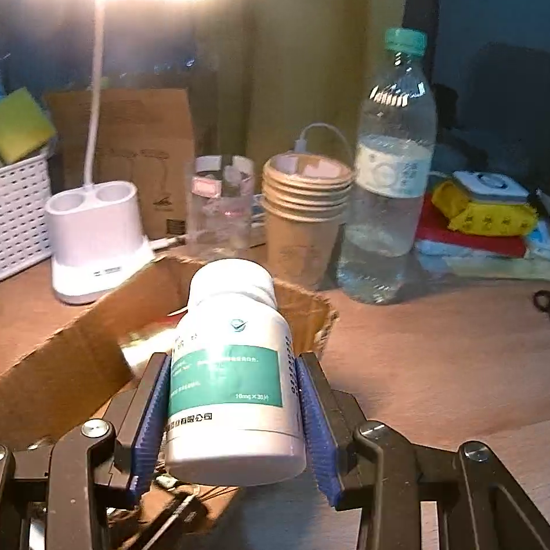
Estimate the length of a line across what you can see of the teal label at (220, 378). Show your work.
True size: about 3.2 cm
Edges: (171, 382), (279, 374)
Apparent size = sqrt((279 - 171)^2 + (382 - 374)^2) = 108 px
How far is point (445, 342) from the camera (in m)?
0.27
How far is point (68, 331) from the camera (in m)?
0.19
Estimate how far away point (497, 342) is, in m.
0.26
